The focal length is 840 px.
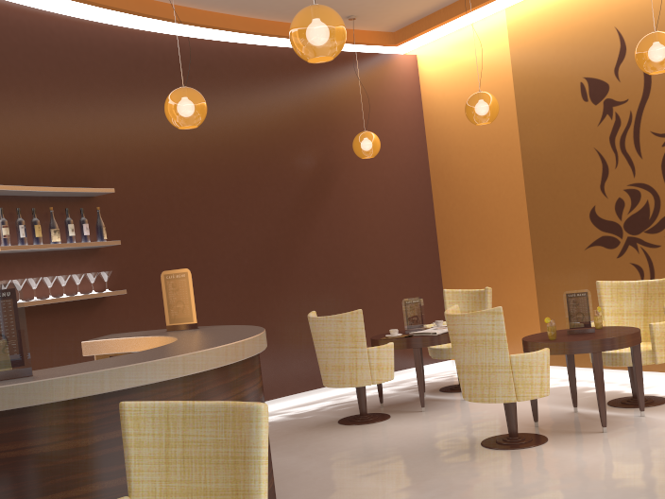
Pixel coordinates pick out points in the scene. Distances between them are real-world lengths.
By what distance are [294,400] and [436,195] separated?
3.03m

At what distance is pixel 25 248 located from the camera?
20.5 feet

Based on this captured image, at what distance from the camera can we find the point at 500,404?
7466 mm

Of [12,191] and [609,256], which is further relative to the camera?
[609,256]

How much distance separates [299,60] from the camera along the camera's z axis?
9205 mm

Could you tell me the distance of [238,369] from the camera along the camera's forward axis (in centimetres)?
431

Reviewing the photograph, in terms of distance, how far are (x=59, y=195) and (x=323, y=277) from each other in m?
3.22

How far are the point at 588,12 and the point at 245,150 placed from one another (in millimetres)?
3588

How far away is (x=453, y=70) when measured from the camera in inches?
379

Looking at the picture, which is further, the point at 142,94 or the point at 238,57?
the point at 238,57

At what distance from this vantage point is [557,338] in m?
6.27

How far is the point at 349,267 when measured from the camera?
9.39 m

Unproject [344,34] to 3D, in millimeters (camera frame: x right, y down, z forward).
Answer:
(61, -1107, 4361)

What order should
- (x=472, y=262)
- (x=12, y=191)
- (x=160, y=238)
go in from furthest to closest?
1. (x=472, y=262)
2. (x=160, y=238)
3. (x=12, y=191)

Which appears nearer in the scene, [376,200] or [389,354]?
[389,354]

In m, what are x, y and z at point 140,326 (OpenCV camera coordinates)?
(-1.73, 0.69, 7.53)

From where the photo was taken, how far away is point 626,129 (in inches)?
304

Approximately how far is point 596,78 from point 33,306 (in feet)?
17.9

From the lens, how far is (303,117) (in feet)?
30.1

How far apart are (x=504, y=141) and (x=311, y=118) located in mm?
2111

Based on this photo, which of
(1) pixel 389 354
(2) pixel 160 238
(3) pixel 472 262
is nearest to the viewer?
(1) pixel 389 354

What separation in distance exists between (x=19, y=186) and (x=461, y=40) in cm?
530

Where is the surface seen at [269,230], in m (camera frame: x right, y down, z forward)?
(-0.66, -0.20, 8.77)
